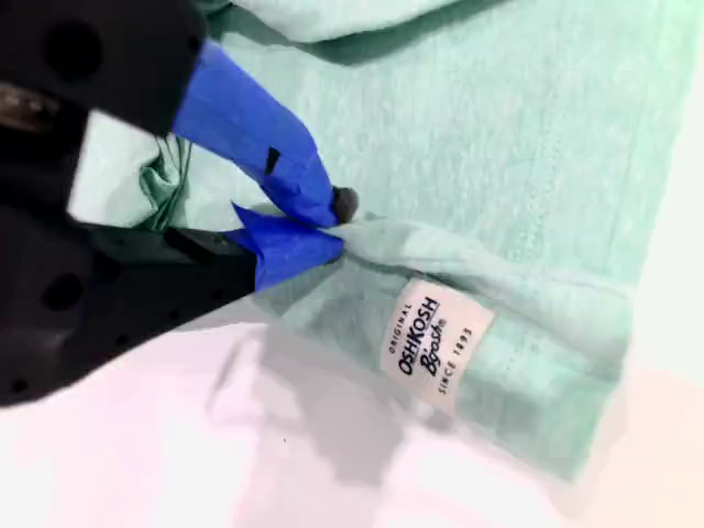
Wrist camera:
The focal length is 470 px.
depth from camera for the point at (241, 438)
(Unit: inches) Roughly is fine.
6 in from the camera.
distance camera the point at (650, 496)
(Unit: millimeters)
I'd say 79 mm.
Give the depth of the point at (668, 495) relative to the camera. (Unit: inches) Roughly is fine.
Its depth is about 3 in.
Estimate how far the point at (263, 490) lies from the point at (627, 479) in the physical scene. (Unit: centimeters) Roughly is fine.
Looks like 10 cm.
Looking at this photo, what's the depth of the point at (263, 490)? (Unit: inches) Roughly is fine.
Roughly 5 in from the viewpoint.
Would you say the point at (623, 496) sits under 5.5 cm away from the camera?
no
